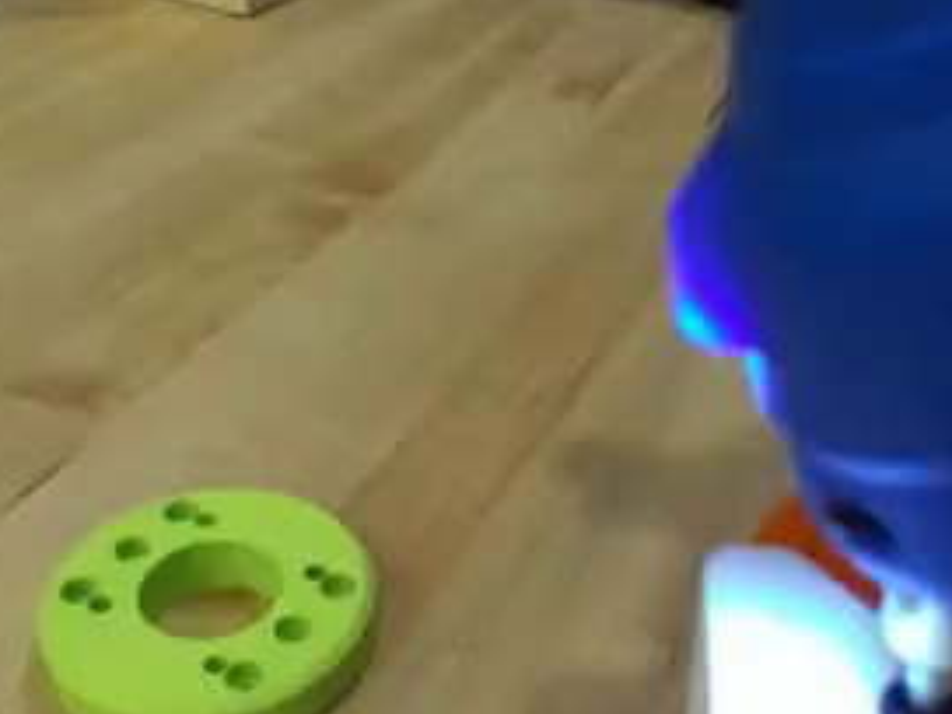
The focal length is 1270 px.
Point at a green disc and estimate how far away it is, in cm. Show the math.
Pixel: (169, 694)
Edge pixels: (40, 624), (372, 624)
Size in pixels = 372 − 40 = 332 px
Actual size ≈ 8.7 cm
Distance = focal length × actual size ÷ size in pixels = 1270 × 8.7 ÷ 332 = 33.3 cm
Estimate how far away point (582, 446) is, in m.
0.45
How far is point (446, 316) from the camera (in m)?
0.51
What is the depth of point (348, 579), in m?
0.36
